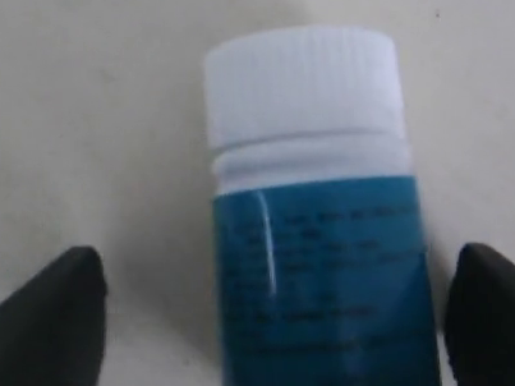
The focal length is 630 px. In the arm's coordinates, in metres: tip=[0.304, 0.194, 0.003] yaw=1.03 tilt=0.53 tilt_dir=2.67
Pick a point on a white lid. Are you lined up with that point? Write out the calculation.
White lid: pixel (292, 82)
Spot straight below the gripper: (282, 290)
Gap right in the picture ~ 0.001 m
Gap up in the picture ~ 0.036 m
Picture right, in the arm's axes = (cos(yaw), sin(yaw)) = (cos(1.03), sin(1.03)) = (0.515, 0.857)
Picture up, in the arm's axes = (-sin(yaw), cos(yaw)) = (-0.857, 0.515)
Move = gap right * picture right + gap up * picture up = 0.001 * (0.515, 0.857) + 0.036 * (-0.857, 0.515) = (-0.030, 0.019) m
New position = tip + move = (0.304, 0.194) + (-0.030, 0.019) = (0.274, 0.213) m
Length of the move = sqrt((-0.030)**2 + 0.019**2) = 0.036 m
Lined up (within 0.02 m)? 0.036 >= 0.02, so no
